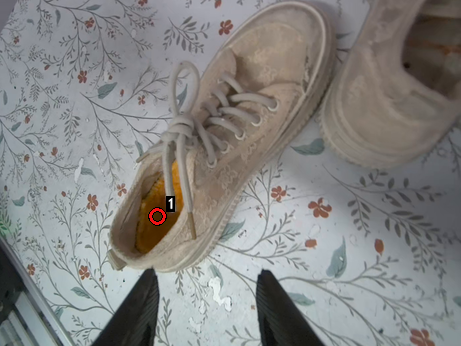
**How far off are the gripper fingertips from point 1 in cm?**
9.5 centimetres.

